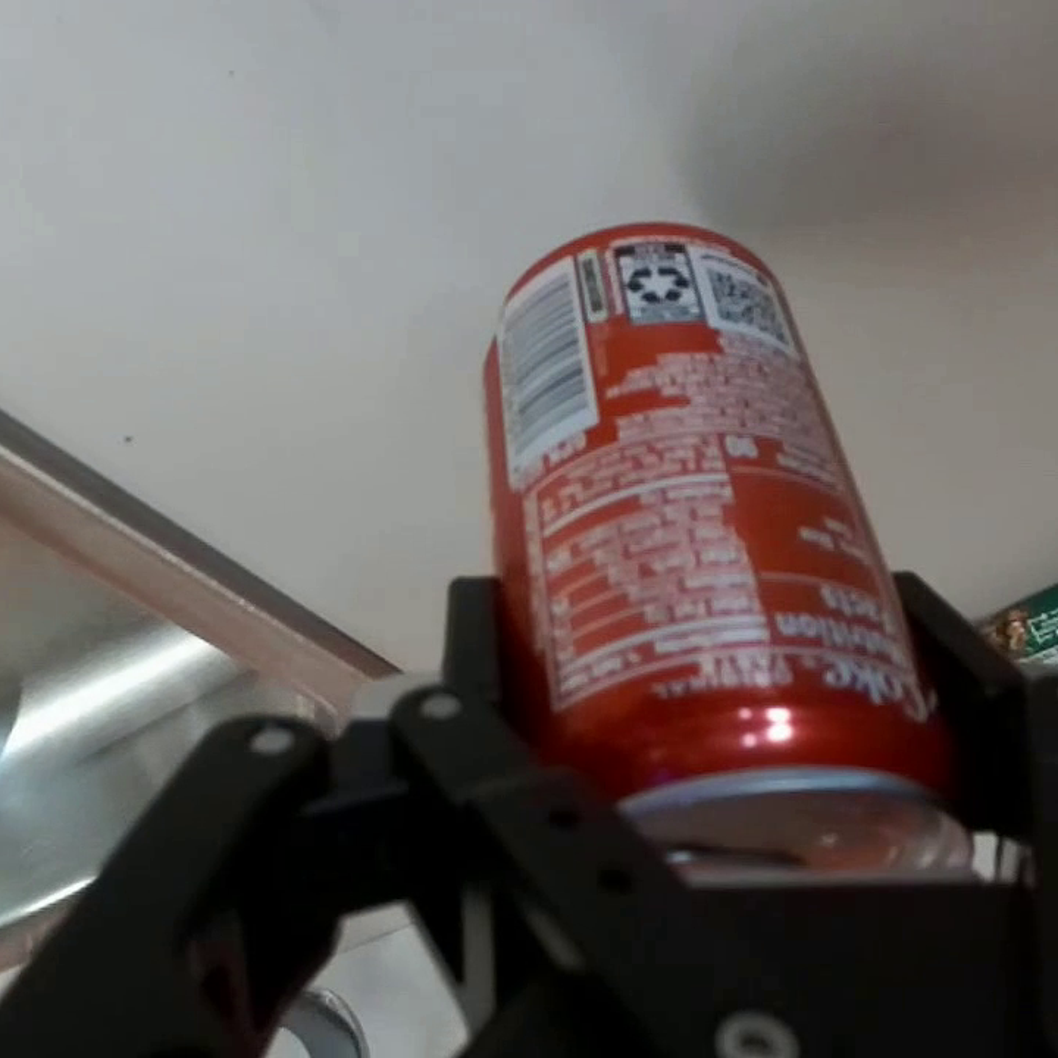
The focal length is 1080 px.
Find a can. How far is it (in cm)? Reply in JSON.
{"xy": [710, 659], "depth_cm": 12.0}
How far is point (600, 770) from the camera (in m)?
0.12
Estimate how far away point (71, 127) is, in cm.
21.6
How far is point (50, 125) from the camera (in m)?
0.22
